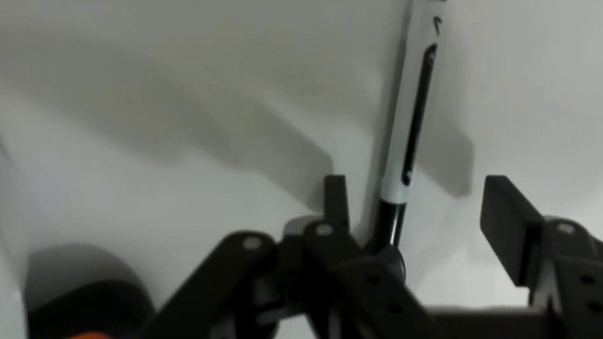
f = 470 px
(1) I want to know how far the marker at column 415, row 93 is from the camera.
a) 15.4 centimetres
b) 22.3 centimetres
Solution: a
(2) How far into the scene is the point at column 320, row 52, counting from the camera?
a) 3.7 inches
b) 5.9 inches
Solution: b
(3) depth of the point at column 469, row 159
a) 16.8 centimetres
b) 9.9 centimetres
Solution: a
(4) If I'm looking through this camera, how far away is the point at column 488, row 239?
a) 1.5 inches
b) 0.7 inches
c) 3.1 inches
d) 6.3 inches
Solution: d
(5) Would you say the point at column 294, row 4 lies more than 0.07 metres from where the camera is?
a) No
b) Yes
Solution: b
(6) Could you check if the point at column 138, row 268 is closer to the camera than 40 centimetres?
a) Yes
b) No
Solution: a
